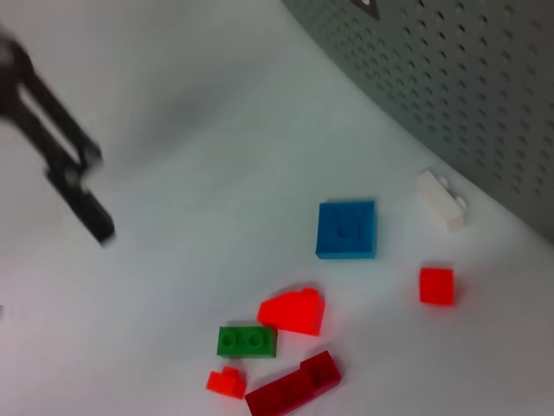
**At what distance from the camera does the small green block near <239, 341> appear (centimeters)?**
28.7cm

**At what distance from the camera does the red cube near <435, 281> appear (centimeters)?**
26.4cm

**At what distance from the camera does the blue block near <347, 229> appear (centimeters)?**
29.3cm

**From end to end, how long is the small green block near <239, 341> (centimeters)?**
3.3cm

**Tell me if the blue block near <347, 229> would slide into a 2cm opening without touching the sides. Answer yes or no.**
No

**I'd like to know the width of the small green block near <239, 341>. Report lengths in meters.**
0.016m

